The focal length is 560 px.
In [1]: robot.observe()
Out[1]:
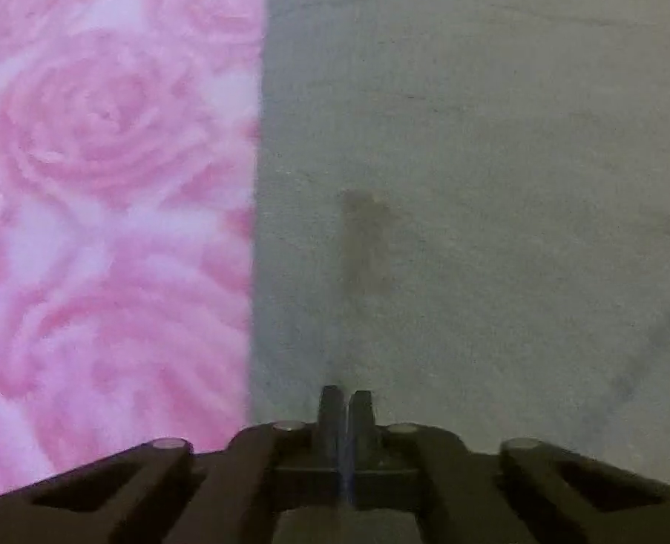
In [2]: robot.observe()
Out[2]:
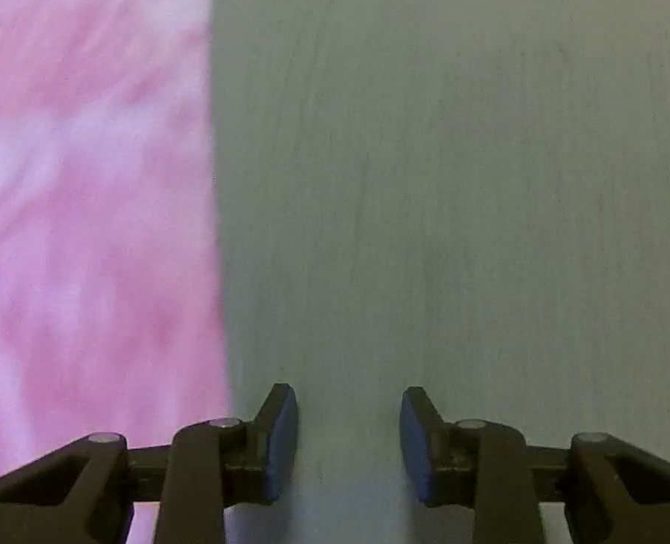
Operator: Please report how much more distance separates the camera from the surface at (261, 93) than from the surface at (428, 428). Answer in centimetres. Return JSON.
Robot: {"value_cm": 6.2}
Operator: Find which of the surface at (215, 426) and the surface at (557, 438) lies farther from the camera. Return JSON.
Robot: {"value": "surface at (557, 438)"}
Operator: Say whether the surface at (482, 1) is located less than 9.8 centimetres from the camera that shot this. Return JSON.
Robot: {"value": false}
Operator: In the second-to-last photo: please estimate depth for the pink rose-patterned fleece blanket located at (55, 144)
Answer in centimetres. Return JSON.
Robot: {"value_cm": 21.1}
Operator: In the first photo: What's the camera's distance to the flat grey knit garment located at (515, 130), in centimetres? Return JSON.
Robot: {"value_cm": 21.4}
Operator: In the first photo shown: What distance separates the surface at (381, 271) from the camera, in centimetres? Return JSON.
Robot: {"value_cm": 18.1}
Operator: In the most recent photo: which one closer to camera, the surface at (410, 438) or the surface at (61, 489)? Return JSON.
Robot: {"value": "surface at (61, 489)"}
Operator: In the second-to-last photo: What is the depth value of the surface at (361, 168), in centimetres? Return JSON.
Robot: {"value_cm": 20.2}
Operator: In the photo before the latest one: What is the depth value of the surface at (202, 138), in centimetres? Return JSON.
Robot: {"value_cm": 20.9}
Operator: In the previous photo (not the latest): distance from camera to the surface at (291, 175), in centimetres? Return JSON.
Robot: {"value_cm": 20.0}
